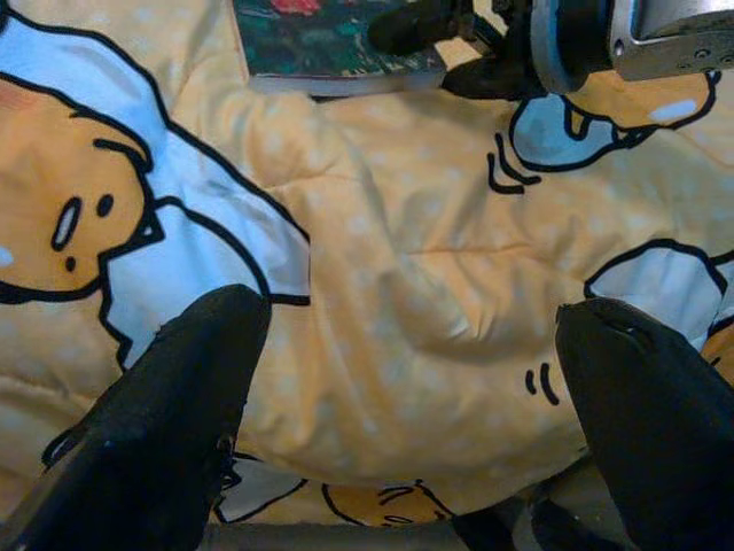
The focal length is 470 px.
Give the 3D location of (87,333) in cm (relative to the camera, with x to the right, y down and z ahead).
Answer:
(-15.5, 3.1, 25.3)

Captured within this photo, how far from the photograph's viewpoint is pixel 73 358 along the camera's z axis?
26.1 centimetres

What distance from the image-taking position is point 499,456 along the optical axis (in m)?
0.307

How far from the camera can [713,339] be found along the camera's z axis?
0.335 metres

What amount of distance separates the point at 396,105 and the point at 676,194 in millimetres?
200

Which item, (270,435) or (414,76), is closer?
(270,435)

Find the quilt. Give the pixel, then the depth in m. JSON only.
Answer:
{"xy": [413, 265], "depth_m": 0.257}

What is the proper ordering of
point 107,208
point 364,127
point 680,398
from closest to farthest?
1. point 680,398
2. point 107,208
3. point 364,127

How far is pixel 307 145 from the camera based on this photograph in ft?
0.886

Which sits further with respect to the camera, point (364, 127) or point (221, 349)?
point (364, 127)

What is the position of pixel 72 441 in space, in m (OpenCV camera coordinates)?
(-0.037, 0.020, 0.058)

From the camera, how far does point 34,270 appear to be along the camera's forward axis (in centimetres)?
24.5

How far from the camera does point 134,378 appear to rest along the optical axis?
0.215 feet

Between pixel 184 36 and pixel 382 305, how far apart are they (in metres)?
0.231

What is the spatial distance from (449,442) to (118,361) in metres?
0.199

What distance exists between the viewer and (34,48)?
28.0 centimetres

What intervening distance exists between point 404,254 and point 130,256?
0.145m

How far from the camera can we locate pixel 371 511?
1.656 ft
